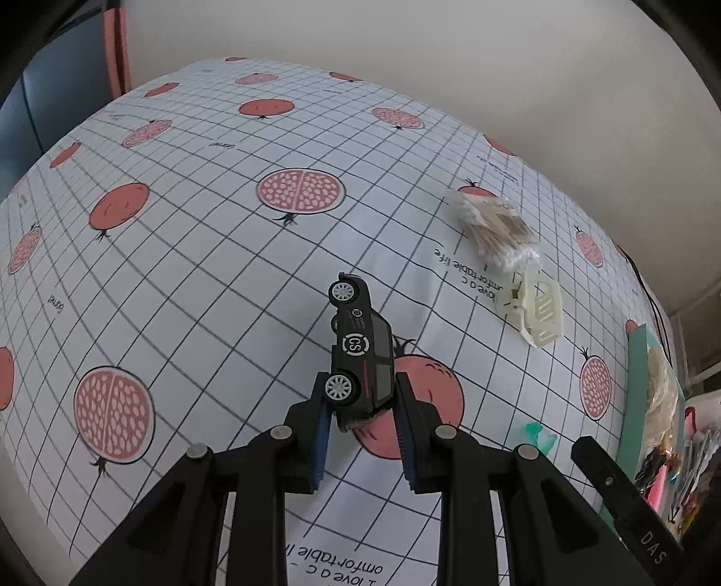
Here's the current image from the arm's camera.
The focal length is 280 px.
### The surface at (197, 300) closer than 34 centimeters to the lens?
Yep.

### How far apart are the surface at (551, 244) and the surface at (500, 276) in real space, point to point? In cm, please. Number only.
12.0

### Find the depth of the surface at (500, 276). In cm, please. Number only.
21.0

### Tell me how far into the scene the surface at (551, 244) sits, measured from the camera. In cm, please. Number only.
25.5

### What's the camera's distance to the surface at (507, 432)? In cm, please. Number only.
15.2

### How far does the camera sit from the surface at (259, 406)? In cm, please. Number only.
13.3

